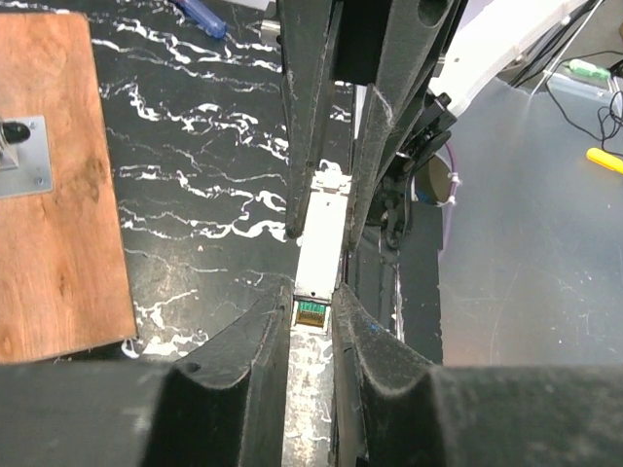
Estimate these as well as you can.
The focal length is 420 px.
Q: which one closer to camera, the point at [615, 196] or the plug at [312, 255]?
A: The plug at [312, 255].
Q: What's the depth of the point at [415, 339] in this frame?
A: 18.9 inches.
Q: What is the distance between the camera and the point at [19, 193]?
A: 17.1 inches.
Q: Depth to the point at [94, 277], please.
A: 16.4 inches.
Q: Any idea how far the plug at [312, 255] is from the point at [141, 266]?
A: 14.0 inches.
